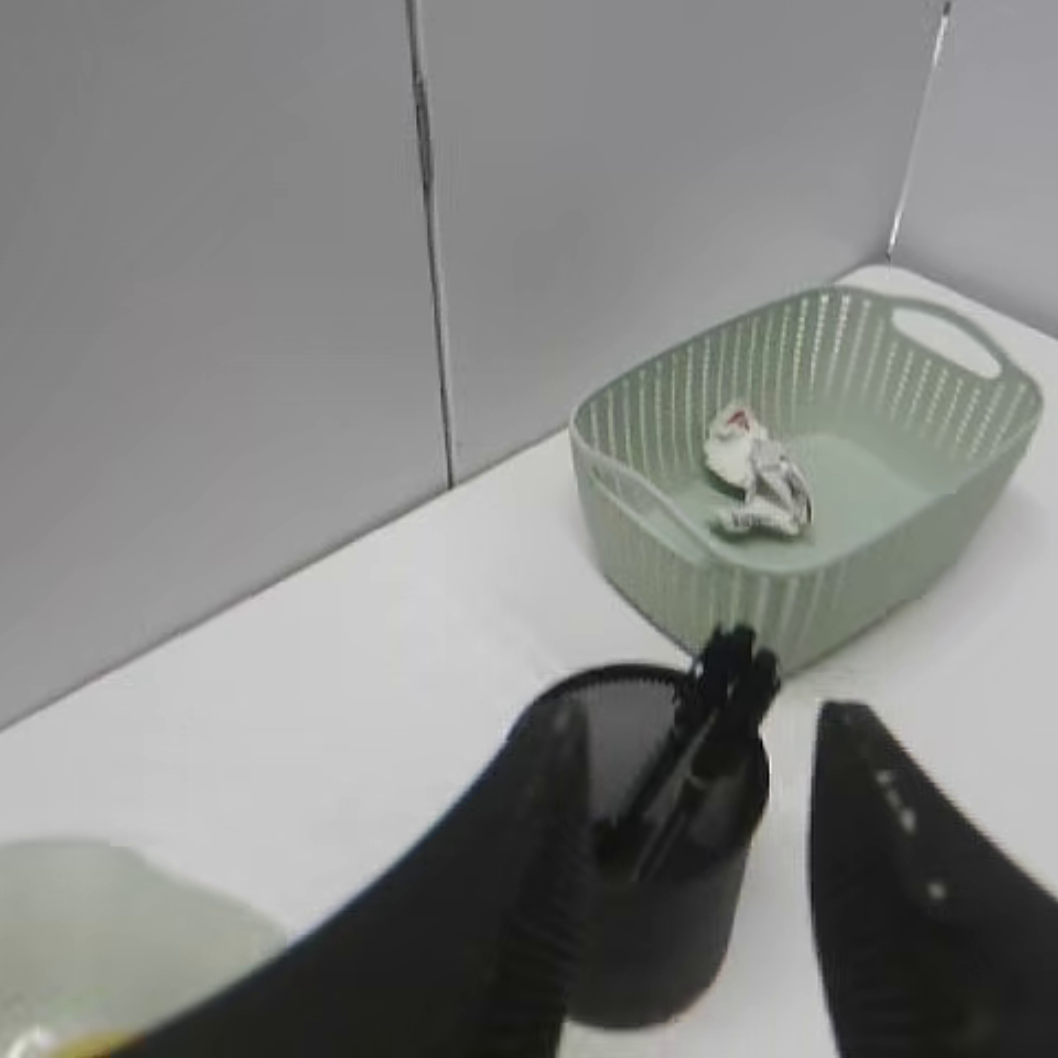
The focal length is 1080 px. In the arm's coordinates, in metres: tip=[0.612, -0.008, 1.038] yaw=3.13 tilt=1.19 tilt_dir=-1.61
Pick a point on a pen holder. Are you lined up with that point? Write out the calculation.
Pen holder: at (655, 929)
Spot straight below the gripper: below the picture
Gap right in the picture ≈ 0.008 m
Gap up in the picture ≈ 0.076 m
Picture right, in the arm's axes = (cos(yaw), sin(yaw)) = (cos(3.13), sin(3.13)) = (-1.000, 0.012)
Picture up, in the arm's axes = (-sin(yaw), cos(yaw)) = (-0.012, -1.000)
Move = gap right * picture right + gap up * picture up = 0.008 * (-1.000, 0.012) + 0.076 * (-0.012, -1.000) = (-0.009, -0.076) m
Goal = tip + move = (0.612, -0.008) + (-0.009, -0.076) = (0.603, -0.084) m
Length of the move = sqrt((-0.009)^2 + (-0.076)^2) = 0.077 m
Lined up (within 0.02 m)? 0.077 >= 0.02, so no
